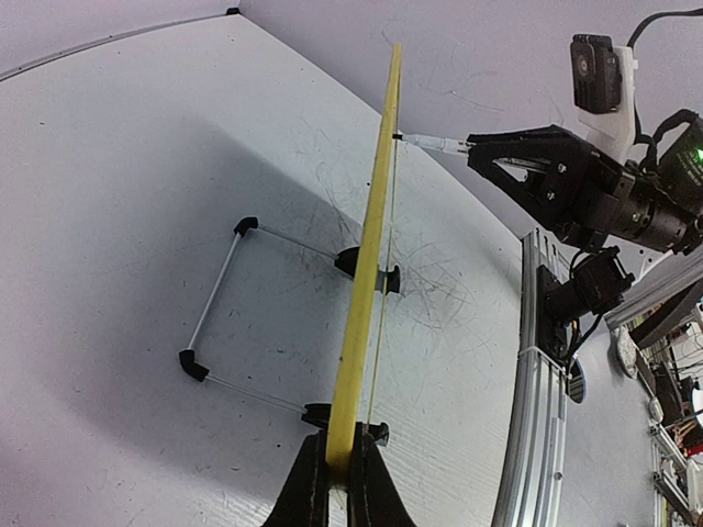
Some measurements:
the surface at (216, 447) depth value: 0.226 m
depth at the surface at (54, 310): 0.211 m
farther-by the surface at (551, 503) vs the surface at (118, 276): 0.076 m
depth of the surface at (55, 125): 0.282 m
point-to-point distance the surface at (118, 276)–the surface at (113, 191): 0.085 m
